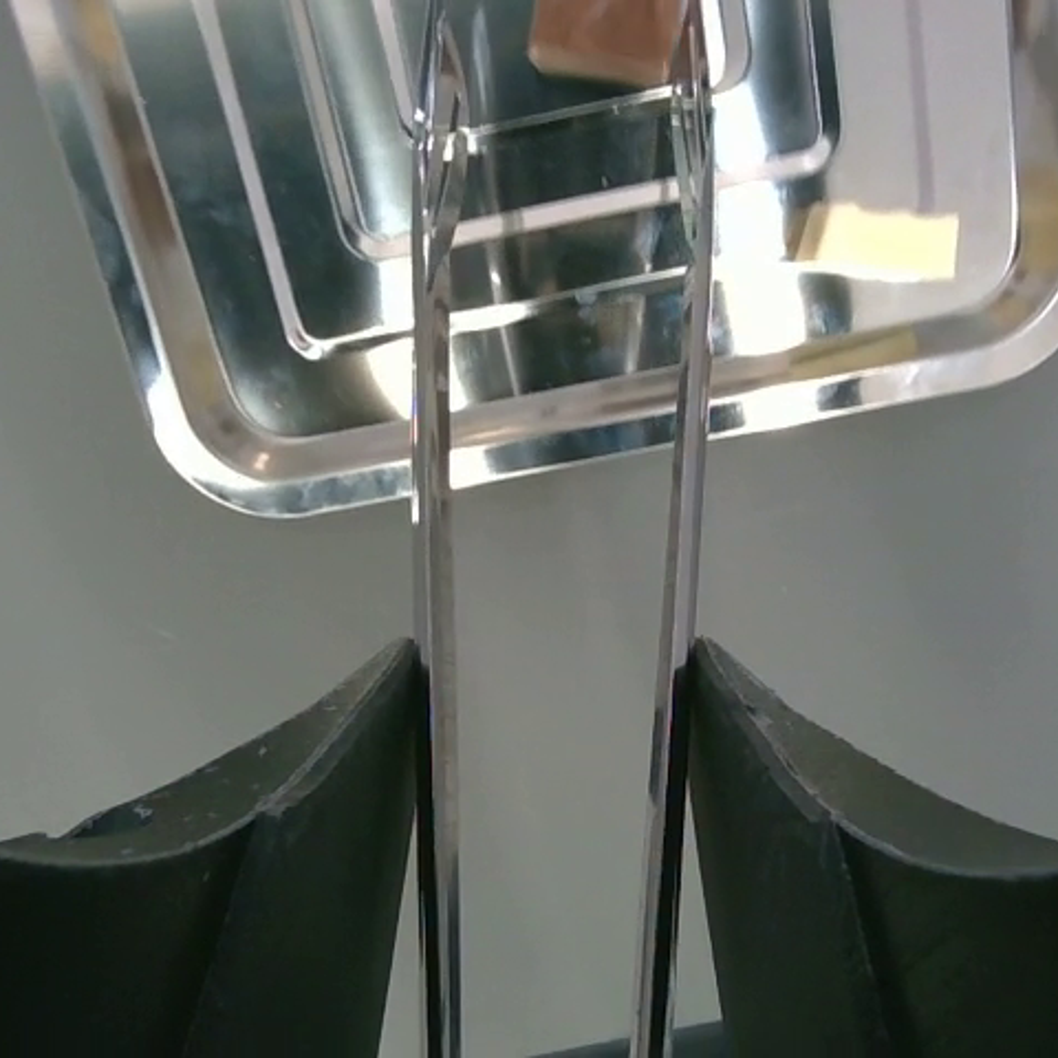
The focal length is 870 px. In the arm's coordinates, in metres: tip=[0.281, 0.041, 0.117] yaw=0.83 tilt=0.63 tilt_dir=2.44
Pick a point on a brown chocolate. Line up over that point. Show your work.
Brown chocolate: pixel (622, 42)
Spot straight below the gripper: (567, 519)
Error right in the picture: about 0.013 m
Error up in the picture: about 0.125 m
Picture right, in the arm's axes = (cos(yaw), sin(yaw)) = (cos(0.83), sin(0.83)) = (0.675, 0.738)
Picture up, in the arm's axes = (-sin(yaw), cos(yaw)) = (-0.738, 0.675)
Move = error right * picture right + error up * picture up = 0.013 * (0.675, 0.738) + 0.125 * (-0.738, 0.675) = (-0.083, 0.094) m
New position = tip + move = (0.281, 0.041) + (-0.083, 0.094) = (0.198, 0.135) m
Length of the move = sqrt((-0.083)^2 + 0.094^2) = 0.125 m
Lined up already (within 0.02 m)? 0.125 >= 0.02, so no
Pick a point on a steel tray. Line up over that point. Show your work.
Steel tray: pixel (234, 131)
Spot straight below the gripper: (567, 519)
Error right in the picture: about -0.087 m
Error up in the picture: about 0.103 m
Picture right, in the arm's axes = (cos(yaw), sin(yaw)) = (cos(0.83), sin(0.83)) = (0.675, 0.738)
Picture up, in the arm's axes = (-sin(yaw), cos(yaw)) = (-0.738, 0.675)
Move = error right * picture right + error up * picture up = -0.087 * (0.675, 0.738) + 0.103 * (-0.738, 0.675) = (-0.135, 0.005) m
New position = tip + move = (0.281, 0.041) + (-0.135, 0.005) = (0.146, 0.046) m
Length of the move = sqrt((-0.135)^2 + 0.005^2) = 0.135 m
Lined up already (within 0.02 m)? 0.135 >= 0.02, so no
